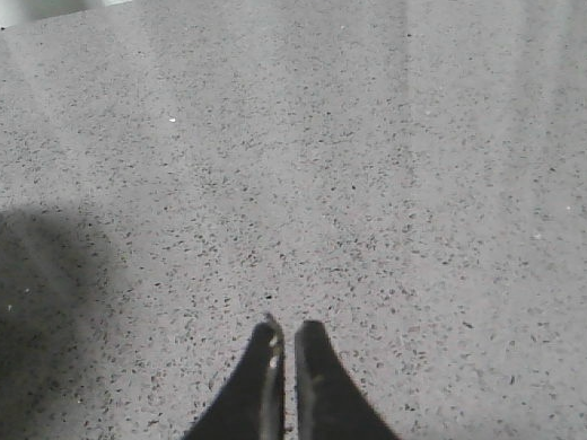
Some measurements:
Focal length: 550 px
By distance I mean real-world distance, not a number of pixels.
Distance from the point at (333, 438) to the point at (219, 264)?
About 0.216 meters.
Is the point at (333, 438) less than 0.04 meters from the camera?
No.
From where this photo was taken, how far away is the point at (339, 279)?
About 0.267 meters.
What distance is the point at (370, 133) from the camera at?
About 0.349 meters.
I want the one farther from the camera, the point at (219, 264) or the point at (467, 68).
The point at (467, 68).
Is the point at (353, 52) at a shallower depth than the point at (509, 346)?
No.
